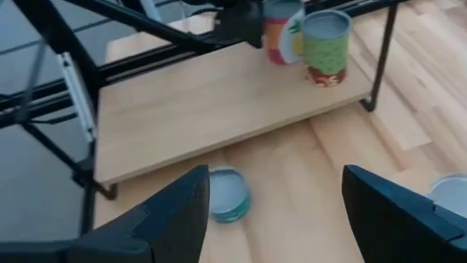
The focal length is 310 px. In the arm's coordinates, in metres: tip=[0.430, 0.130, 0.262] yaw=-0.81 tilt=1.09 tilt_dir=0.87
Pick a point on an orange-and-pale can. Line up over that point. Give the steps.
Orange-and-pale can: pixel (281, 30)
Going straight down, the gripper lands: below the image
Offset right in the image ~ 0.001 m
Offset up in the image ~ 0.344 m
Image right, in the arm's axes = (cos(yaw), sin(yaw)) = (cos(-0.81), sin(-0.81)) = (0.689, -0.724)
Image up, in the arm's axes = (-sin(yaw), cos(yaw)) = (0.724, 0.689)
Move = offset right * image right + offset up * image up = 0.001 * (0.689, -0.724) + 0.344 * (0.724, 0.689) = (0.250, 0.236) m
Target = tip + move = (0.430, 0.130) + (0.250, 0.236) = (0.680, 0.366) m
Distance to move = sqrt(0.250**2 + 0.236**2) = 0.344 m
Lined up to begin with (within 0.02 m)? 0.344 >= 0.02, so no
